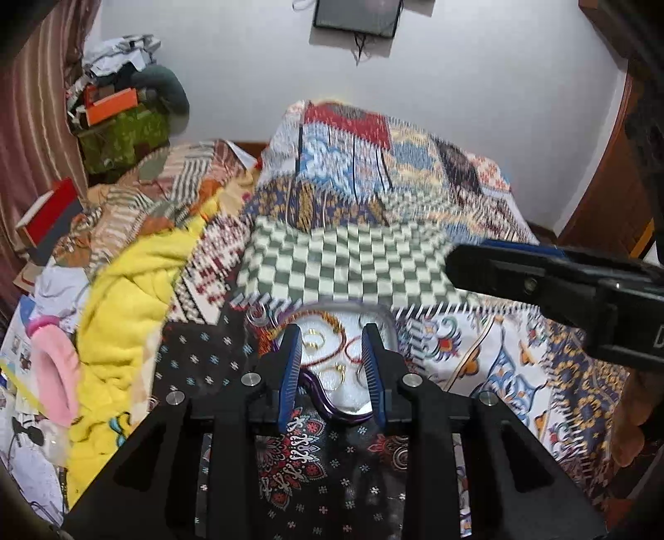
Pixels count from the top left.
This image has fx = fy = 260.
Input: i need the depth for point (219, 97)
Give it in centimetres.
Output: 110.5 cm
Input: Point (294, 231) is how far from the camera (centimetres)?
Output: 28.2 cm
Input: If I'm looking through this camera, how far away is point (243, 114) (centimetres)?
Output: 120.4 cm
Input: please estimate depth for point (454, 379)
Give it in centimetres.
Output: 20.0 cm
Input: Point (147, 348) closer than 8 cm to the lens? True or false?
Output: False
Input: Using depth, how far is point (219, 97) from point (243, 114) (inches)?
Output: 7.3 in
